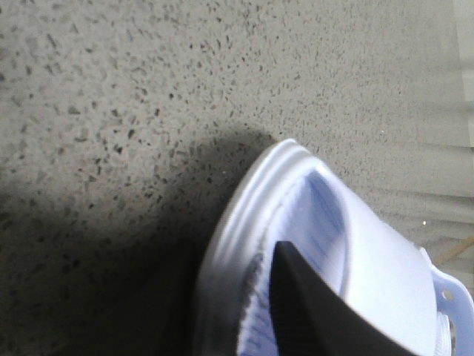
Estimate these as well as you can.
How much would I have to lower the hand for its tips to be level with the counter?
The drop is 0.025 meters.
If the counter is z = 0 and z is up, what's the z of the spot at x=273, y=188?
It's 0.016 meters up.
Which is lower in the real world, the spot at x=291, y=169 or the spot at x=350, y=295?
The spot at x=291, y=169 is lower.
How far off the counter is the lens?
It's 0.096 meters up.
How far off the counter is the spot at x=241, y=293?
It's 0.022 meters up.
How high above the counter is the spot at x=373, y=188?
Its height is 0.000 meters.
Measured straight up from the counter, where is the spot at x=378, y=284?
It's 0.050 meters up.
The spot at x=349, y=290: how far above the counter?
Its height is 0.046 meters.
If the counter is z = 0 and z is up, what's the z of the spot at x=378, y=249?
Its height is 0.046 meters.
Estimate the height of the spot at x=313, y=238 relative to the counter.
Its height is 0.027 meters.
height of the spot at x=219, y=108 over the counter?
It's 0.000 meters up.
